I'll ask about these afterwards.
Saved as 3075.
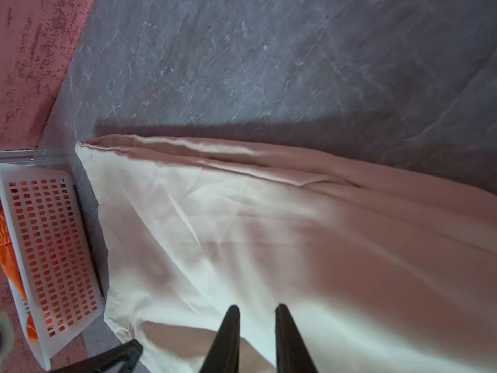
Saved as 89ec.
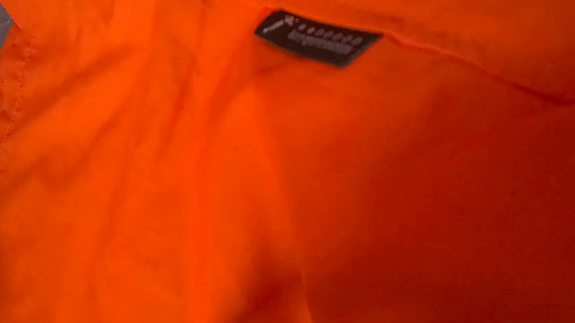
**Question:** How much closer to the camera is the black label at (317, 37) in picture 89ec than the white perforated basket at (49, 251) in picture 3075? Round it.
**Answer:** 30 centimeters

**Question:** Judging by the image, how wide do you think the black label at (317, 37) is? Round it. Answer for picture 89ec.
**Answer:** 1 centimeter

